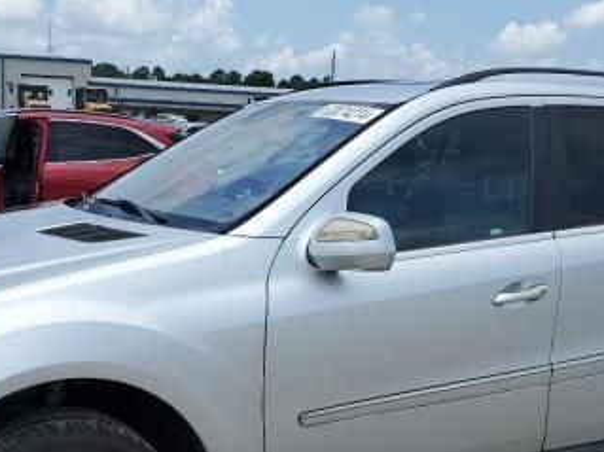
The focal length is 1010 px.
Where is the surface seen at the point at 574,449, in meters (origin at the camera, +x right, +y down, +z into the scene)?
(1.00, 0.82, 3.67)

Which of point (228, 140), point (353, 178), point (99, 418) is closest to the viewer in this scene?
point (99, 418)

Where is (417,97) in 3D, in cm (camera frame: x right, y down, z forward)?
(40, -45, 357)

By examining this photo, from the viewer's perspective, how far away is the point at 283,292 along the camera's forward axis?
9.94 feet

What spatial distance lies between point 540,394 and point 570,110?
3.55ft

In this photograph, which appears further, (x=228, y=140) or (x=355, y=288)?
(x=228, y=140)

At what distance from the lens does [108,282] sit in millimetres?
2861

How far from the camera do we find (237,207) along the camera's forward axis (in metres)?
3.31

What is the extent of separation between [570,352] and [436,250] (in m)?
0.66

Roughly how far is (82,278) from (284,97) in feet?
5.21

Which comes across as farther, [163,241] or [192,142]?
[192,142]

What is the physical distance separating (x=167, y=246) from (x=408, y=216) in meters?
0.83

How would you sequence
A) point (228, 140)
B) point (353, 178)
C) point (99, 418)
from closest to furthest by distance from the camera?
point (99, 418)
point (353, 178)
point (228, 140)

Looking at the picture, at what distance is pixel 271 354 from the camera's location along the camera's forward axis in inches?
117

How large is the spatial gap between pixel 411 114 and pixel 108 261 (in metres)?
1.18

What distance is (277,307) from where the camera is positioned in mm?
3005

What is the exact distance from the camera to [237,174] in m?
3.57

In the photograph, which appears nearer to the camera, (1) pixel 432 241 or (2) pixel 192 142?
(1) pixel 432 241

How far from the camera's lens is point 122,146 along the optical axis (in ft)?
31.3

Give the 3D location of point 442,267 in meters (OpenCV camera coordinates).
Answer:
(0.46, 0.14, 3.32)

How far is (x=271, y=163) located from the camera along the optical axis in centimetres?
351

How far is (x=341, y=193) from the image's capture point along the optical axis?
325 centimetres

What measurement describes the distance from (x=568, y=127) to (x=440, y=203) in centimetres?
69
